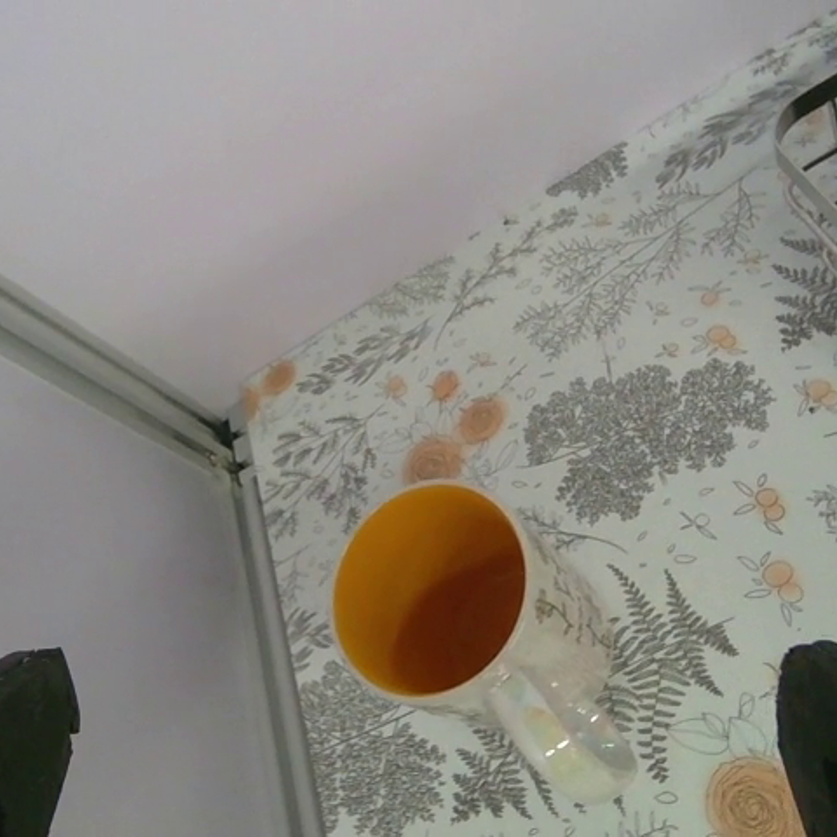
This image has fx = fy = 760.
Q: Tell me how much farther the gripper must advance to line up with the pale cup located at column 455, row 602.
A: The pale cup located at column 455, row 602: 23.0 centimeters.
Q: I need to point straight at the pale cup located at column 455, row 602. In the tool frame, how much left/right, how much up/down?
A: The gripper should go 2.0 centimeters right and 17.1 centimeters down.
